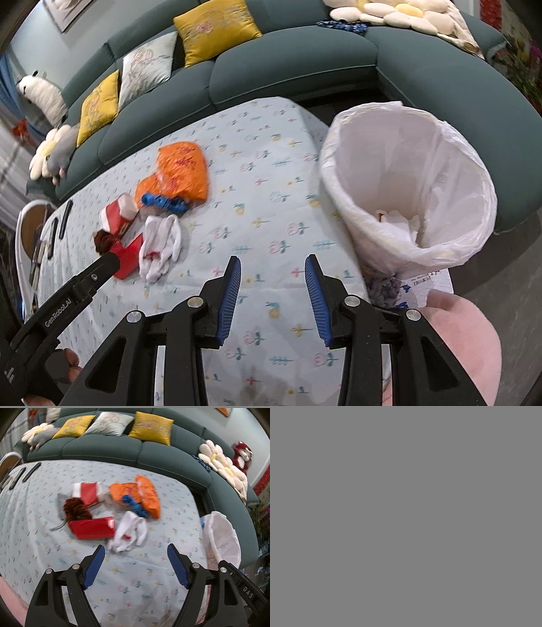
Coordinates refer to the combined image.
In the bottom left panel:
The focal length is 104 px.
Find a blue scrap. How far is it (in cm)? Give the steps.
Pixel: (135, 505)
Edge pixels: (123, 495), (147, 516)
Span in pixels = sqrt((147 - 123)**2 + (516 - 495)**2) = 32 px
Actual span ~ 8.5 cm
Depth = focal length * actual span / span in pixels = 104 * 8.5 / 32 = 27.6 cm
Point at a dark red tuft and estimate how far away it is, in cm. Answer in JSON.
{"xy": [74, 509], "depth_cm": 20.6}
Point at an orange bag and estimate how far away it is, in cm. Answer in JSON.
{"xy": [145, 494], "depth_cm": 26.8}
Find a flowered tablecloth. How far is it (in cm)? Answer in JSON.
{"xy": [135, 576], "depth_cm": 19.7}
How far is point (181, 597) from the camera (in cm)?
17.9
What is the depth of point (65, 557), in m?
0.181
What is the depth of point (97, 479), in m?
0.334
